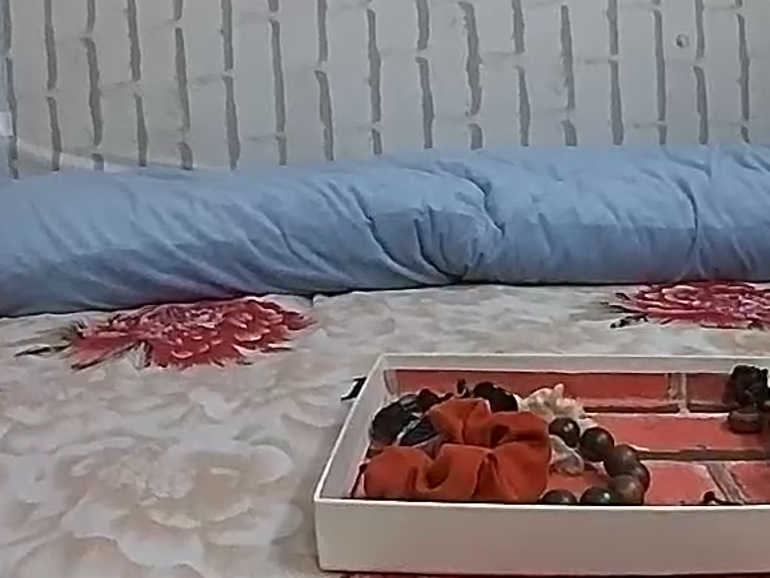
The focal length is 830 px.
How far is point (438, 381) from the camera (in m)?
0.570
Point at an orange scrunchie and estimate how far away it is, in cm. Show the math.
Pixel: (488, 454)
Edges: (386, 448), (551, 452)
Apparent size = sqrt((551 - 386)**2 + (452 - 448)**2) = 165 px
Actual size ~ 7.9 cm
Distance = focal length * actual size / apparent size = 830 * 7.9 / 165 = 39.7 cm
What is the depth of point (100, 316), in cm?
91.2
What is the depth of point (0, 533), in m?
0.393
